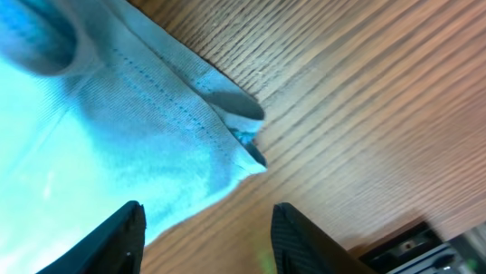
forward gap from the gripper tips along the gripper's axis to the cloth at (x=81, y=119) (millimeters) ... 41
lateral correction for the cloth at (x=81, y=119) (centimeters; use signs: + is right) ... -5.4
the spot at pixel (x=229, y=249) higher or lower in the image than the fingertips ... lower
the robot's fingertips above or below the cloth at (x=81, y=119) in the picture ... below
